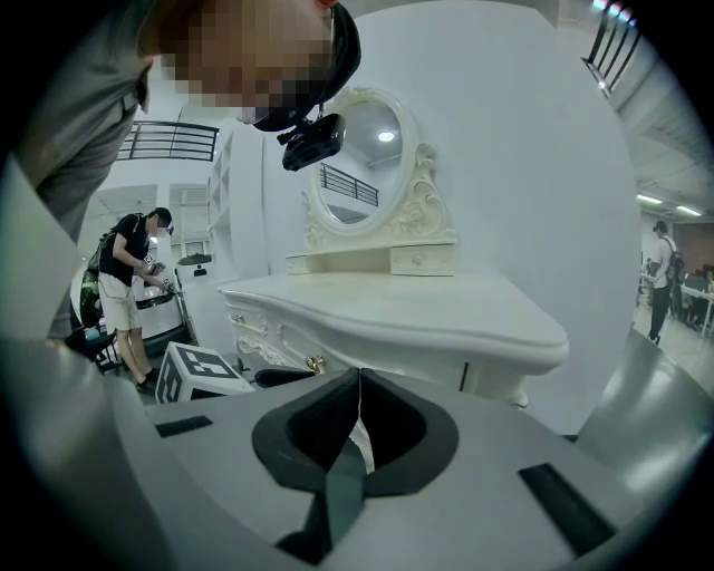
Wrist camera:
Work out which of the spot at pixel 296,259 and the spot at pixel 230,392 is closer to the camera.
The spot at pixel 230,392.
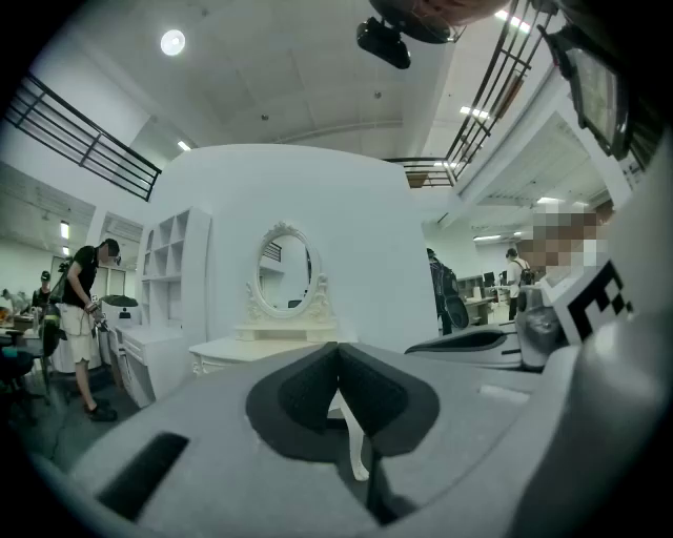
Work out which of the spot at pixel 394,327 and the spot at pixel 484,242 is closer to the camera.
The spot at pixel 394,327.
